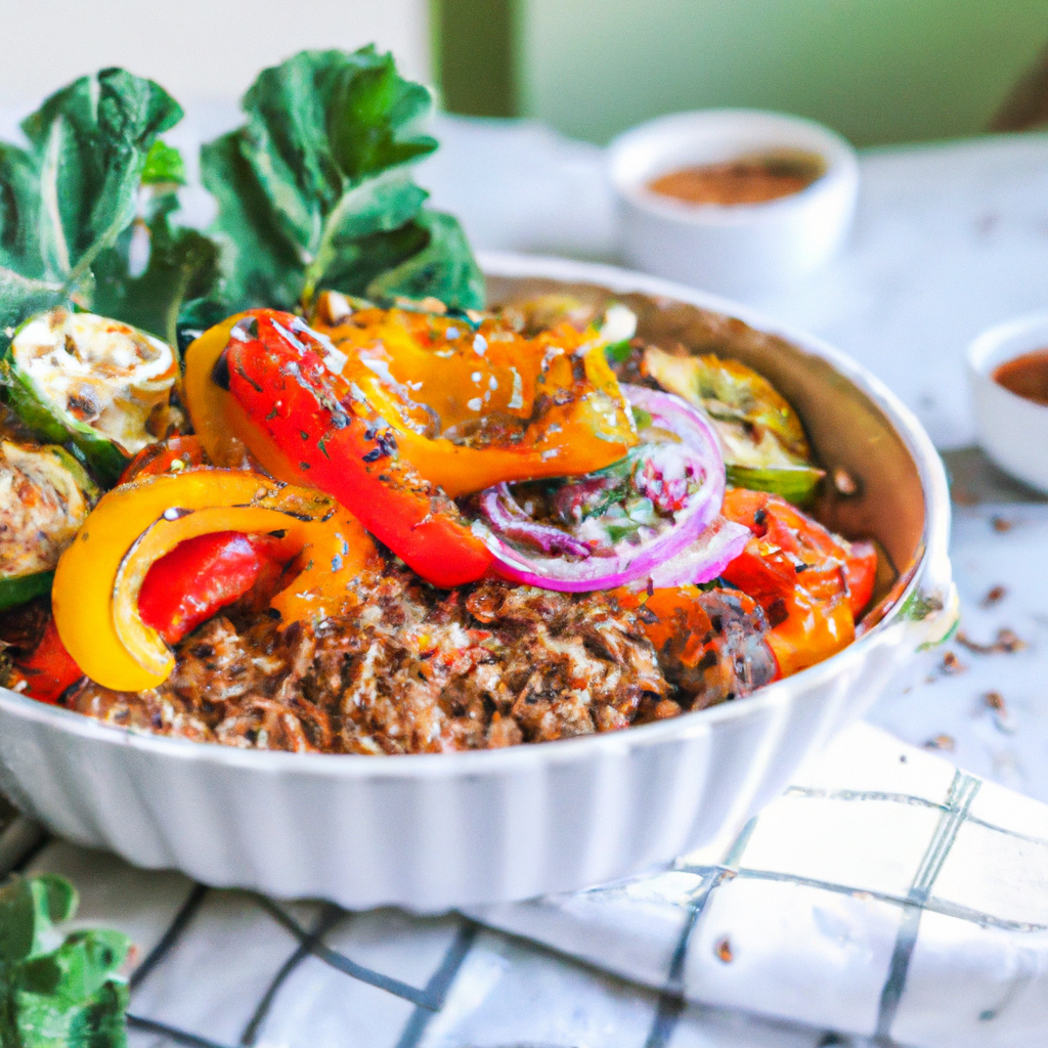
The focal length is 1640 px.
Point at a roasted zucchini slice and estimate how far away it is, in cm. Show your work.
Location: (744, 422)
Edge pixels: (650, 346), (814, 492)
Size in pixels = sqrt((814 - 650)**2 + (492 - 346)**2) = 220 px
Actual size ~ 5.3 cm
Distance from the camera = focal length * actual size / size in pixels = 1640 * 5.3 / 220 = 39.5 cm
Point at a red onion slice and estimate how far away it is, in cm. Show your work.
Location: (625, 556)
Edge pixels: (497, 570), (723, 482)
Size in pixels = sqrt((723 - 497)**2 + (570 - 482)**2) = 243 px
Actual size ~ 5.1 cm
Distance from the camera = focal length * actual size / size in pixels = 1640 * 5.1 / 243 = 34.4 cm
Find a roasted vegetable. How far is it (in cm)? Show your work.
Location: (484, 394)
Edge pixels: (314, 329), (636, 438)
Size in pixels = sqrt((636 - 314)**2 + (438 - 329)**2) = 340 px
Actual size ~ 7.4 cm
Distance from the camera = focal length * actual size / size in pixels = 1640 * 7.4 / 340 = 35.7 cm
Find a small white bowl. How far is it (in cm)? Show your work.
Location: (733, 226)
Edge pixels: (617, 194), (855, 208)
Size in pixels = sqrt((855 - 617)**2 + (208 - 194)**2) = 238 px
Actual size ~ 8.3 cm
Distance from the camera = focal length * actual size / size in pixels = 1640 * 8.3 / 238 = 57.2 cm
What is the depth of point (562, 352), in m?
0.359
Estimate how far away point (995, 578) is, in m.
0.443
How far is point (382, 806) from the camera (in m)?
0.307
